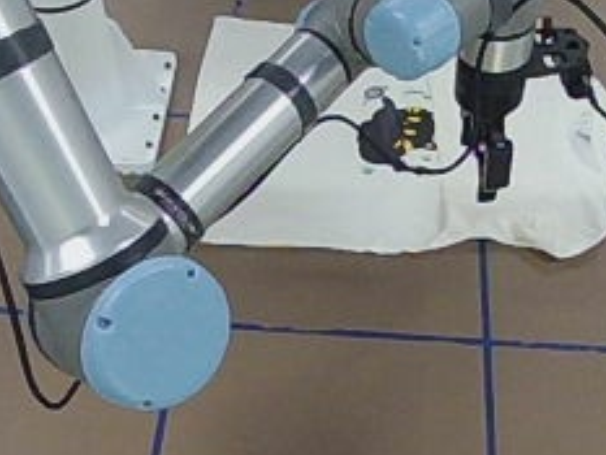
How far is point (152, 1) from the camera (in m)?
1.64
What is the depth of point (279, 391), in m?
1.19
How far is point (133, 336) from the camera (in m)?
0.68
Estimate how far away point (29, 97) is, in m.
0.64
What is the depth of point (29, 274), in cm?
69.5
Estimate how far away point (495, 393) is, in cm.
118.8
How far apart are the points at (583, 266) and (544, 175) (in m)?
0.17
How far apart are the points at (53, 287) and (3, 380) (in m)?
0.54
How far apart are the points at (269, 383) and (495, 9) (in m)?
0.52
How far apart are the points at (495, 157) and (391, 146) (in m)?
0.44
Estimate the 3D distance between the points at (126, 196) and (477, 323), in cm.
66.3
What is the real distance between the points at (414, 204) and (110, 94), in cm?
48.2
